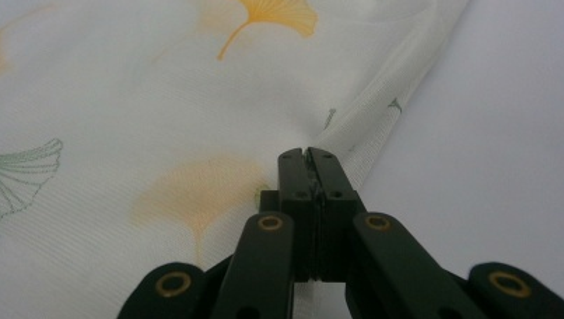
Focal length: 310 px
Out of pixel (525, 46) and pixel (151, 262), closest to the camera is pixel (151, 262).
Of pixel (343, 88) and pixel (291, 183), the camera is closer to pixel (291, 183).
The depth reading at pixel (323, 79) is 16.7 cm.
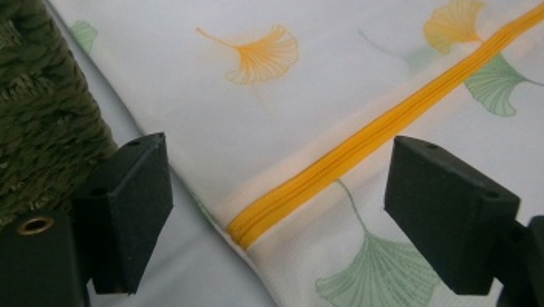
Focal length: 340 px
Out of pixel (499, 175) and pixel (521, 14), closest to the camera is pixel (499, 175).
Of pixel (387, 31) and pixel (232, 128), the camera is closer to pixel (232, 128).
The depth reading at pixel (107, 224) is 6.9 cm.
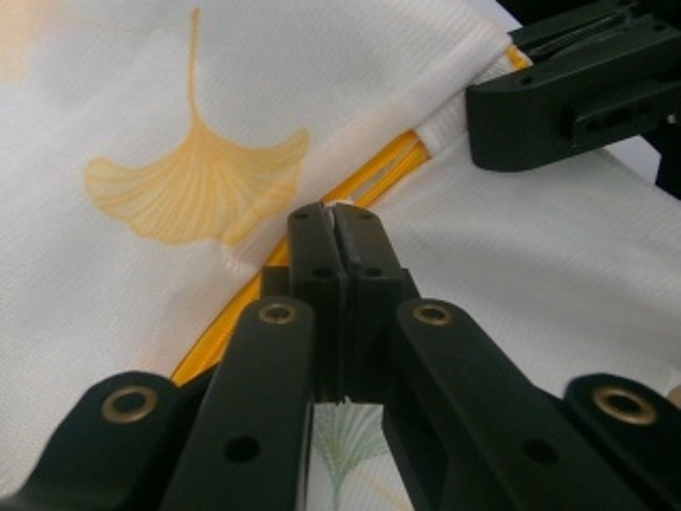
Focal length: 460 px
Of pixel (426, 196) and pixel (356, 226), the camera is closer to pixel (356, 226).
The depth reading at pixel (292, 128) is 12.4 cm.
